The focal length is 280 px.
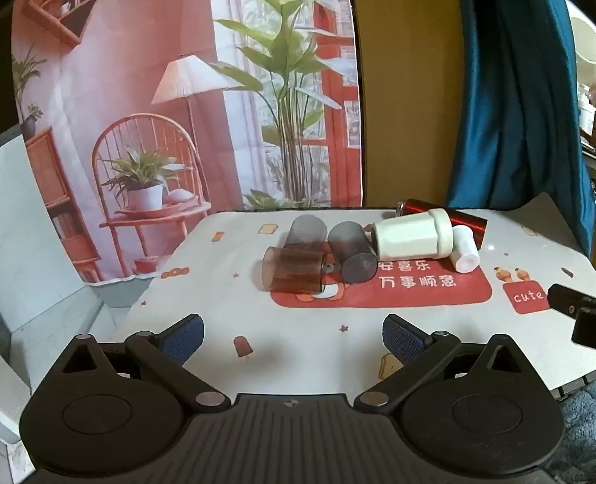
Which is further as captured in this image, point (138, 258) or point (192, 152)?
point (138, 258)

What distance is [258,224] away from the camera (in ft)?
2.124

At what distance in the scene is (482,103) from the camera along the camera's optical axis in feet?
1.472

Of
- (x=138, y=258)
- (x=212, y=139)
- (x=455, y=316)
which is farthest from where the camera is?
(x=138, y=258)

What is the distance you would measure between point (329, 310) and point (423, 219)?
22.3 cm

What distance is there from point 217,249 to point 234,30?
59.7 cm

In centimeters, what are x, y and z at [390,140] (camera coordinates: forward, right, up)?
(70.7, 27.8, 31.0)

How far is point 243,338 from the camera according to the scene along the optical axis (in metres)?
0.373

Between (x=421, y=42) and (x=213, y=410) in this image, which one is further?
(x=421, y=42)

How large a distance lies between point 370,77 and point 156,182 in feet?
2.382

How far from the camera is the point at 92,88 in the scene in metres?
0.597

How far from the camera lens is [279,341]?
364mm

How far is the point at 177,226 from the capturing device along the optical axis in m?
0.894

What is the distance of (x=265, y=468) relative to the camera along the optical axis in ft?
0.130

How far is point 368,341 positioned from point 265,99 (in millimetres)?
672

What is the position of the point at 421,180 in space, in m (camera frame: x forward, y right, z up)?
(0.695, 0.358, 0.196)

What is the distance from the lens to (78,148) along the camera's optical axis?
697 mm

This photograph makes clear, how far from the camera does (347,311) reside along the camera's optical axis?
398mm

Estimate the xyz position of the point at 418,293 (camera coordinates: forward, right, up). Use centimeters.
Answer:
(41.0, 20.3, -6.7)

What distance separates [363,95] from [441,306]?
617 mm

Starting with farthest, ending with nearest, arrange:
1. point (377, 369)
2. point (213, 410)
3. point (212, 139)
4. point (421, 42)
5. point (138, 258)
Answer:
point (138, 258) > point (212, 139) > point (421, 42) > point (377, 369) > point (213, 410)

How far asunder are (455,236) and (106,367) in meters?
0.505

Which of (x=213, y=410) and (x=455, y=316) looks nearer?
(x=213, y=410)
